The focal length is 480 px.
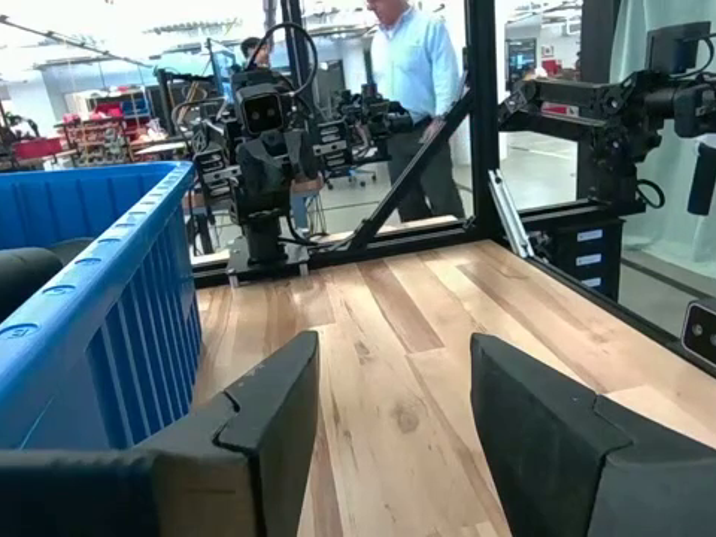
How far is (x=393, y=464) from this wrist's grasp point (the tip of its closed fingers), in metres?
0.260

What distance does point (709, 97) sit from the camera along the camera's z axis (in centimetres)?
57.8

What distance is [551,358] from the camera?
0.442 m

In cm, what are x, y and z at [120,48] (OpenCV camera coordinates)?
(-186.4, -172.4, 377.2)

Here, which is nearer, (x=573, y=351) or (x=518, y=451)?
(x=518, y=451)

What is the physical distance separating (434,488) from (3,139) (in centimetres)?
481.7

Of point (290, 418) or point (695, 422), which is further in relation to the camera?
point (695, 422)

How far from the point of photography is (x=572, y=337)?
0.471 m

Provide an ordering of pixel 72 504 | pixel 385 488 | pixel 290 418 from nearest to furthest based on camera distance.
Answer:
pixel 72 504
pixel 290 418
pixel 385 488

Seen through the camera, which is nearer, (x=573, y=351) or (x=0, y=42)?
(x=573, y=351)

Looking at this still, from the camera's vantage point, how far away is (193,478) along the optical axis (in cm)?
3.9

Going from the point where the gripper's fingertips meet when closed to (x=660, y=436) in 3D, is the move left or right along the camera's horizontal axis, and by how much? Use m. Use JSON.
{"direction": "right", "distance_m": 0.029}

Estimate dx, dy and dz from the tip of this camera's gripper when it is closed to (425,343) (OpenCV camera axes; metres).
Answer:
(0.060, 0.058, 0.389)

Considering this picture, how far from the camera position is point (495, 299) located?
575 mm

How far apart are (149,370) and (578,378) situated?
13.24 inches

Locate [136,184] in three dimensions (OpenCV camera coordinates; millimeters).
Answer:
(-249, -95, 542)

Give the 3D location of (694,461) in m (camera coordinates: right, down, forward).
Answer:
(0.033, 0.019, 0.046)

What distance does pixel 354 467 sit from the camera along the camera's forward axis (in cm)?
34.2

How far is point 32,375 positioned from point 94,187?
19.08 inches

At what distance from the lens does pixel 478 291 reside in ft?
1.986

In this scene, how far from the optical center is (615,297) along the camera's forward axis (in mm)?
858

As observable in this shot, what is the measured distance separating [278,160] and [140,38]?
3.926 metres

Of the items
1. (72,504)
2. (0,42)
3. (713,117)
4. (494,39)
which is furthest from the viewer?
(0,42)

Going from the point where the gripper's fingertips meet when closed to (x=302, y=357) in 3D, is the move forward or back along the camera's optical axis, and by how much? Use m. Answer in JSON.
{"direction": "back", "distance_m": 0.020}

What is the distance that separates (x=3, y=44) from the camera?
3820mm

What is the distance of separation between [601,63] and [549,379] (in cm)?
326.5

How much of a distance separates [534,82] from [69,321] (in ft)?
2.818
